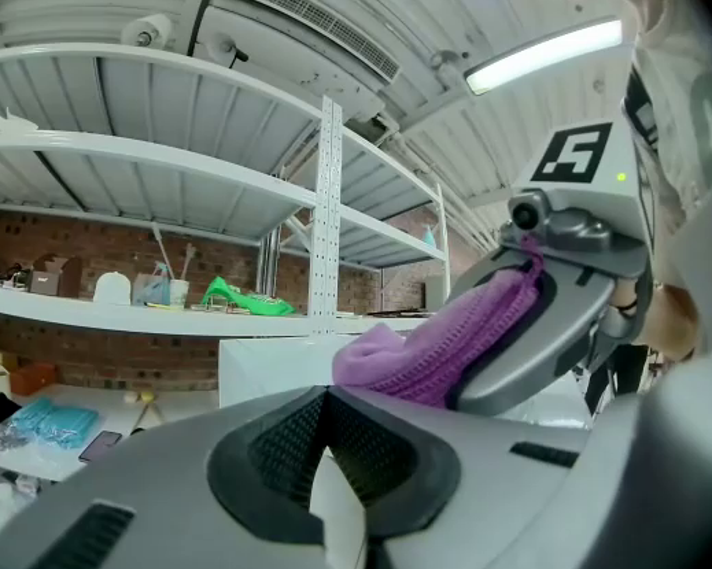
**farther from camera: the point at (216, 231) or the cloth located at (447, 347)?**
point at (216, 231)

